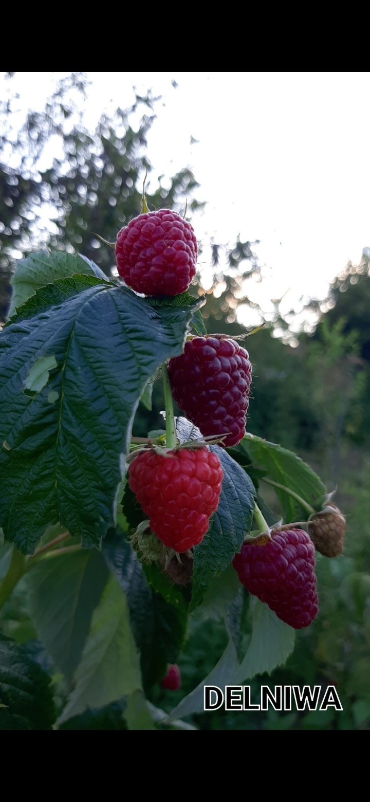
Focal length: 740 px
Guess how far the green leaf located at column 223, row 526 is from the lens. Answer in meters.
0.167m

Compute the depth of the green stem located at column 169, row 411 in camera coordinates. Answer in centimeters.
15.3cm

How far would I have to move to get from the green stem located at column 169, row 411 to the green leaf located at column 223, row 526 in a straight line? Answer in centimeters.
3.2cm

